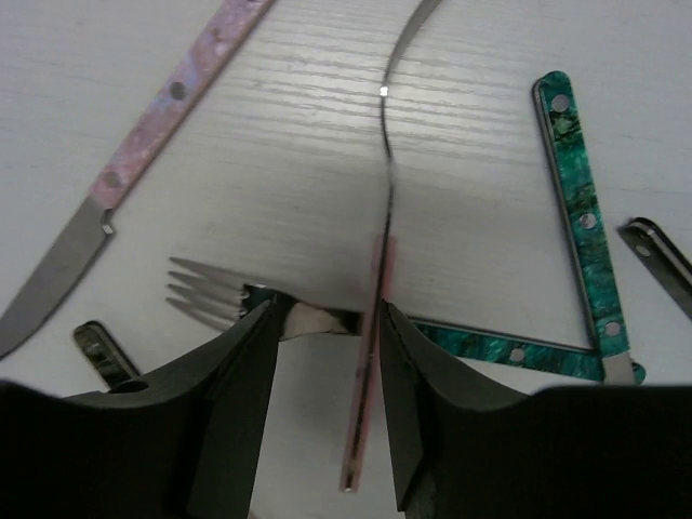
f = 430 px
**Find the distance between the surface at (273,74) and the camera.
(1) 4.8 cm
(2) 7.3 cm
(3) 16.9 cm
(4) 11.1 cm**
3

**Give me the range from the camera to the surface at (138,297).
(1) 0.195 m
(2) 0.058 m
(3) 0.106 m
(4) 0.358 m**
1

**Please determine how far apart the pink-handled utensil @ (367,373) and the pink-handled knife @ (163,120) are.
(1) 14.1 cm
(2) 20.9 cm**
1

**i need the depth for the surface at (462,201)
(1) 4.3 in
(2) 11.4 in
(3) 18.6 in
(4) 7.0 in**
4

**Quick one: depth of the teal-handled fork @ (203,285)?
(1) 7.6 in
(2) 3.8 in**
1

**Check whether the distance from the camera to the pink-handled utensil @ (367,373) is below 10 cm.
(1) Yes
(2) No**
2

